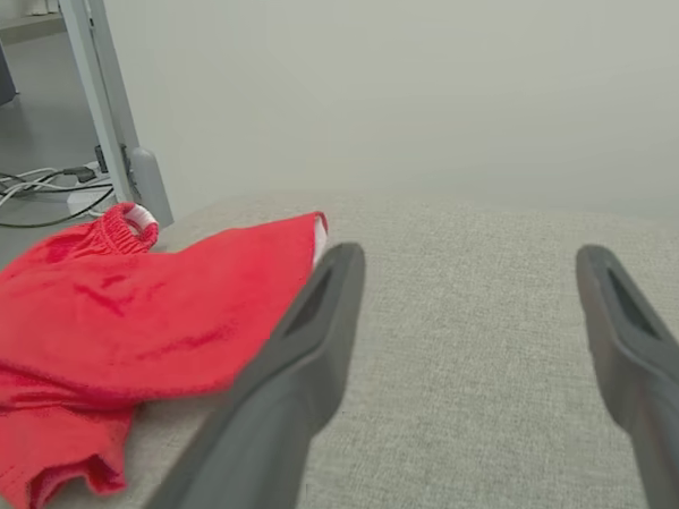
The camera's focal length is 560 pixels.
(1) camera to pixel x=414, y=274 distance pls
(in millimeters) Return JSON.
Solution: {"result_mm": 345}
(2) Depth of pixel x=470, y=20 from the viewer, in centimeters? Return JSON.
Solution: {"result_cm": 62.6}
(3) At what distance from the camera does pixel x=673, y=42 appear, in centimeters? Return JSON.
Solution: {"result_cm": 53.4}
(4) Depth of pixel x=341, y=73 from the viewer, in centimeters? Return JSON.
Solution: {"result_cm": 73.6}
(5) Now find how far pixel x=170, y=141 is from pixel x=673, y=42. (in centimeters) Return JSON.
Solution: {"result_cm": 72.6}
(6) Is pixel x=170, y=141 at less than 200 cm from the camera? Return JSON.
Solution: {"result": true}
